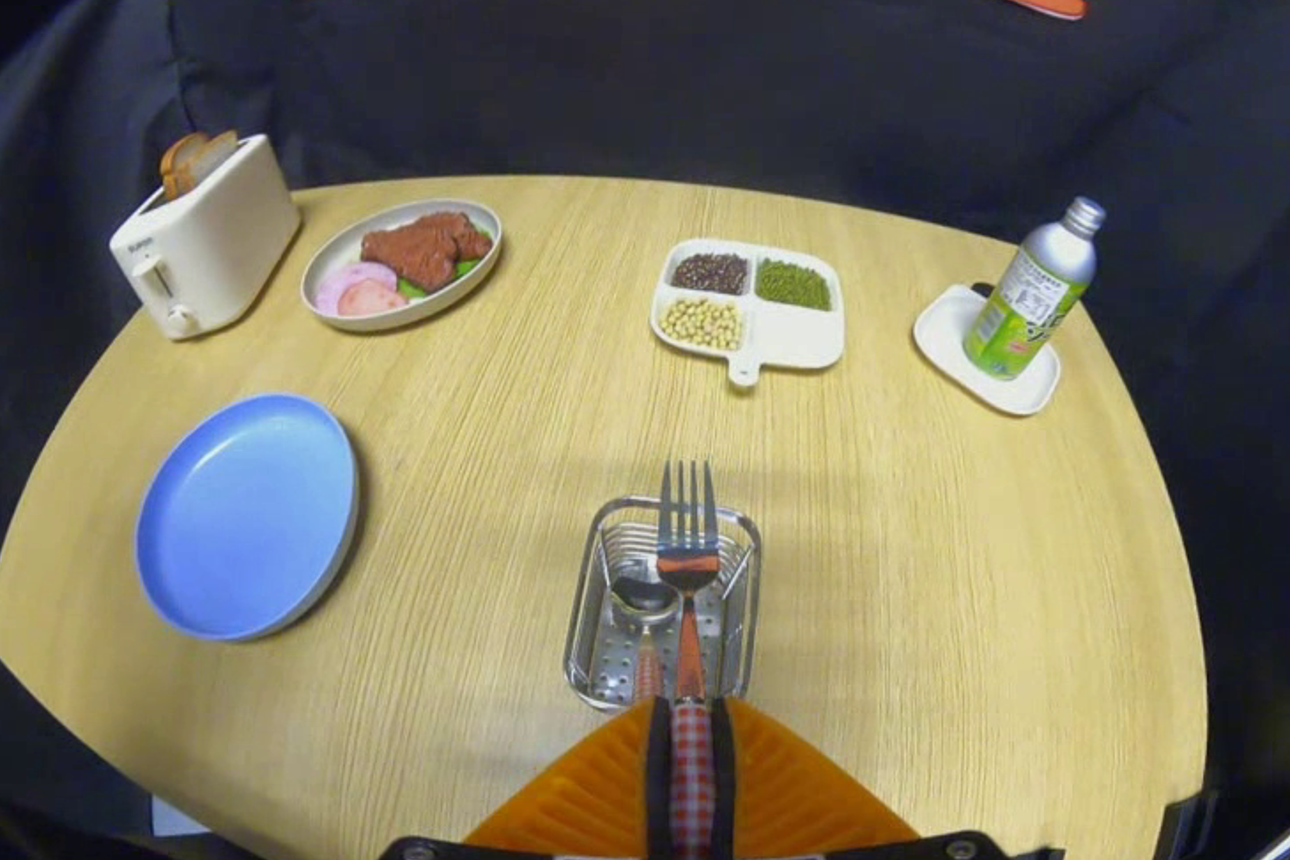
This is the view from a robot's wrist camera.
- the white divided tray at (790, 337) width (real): 15 cm
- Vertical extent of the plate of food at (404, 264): 4 cm
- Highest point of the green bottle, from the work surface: 17 cm
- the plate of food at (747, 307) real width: 15 cm
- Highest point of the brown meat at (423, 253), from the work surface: 4 cm
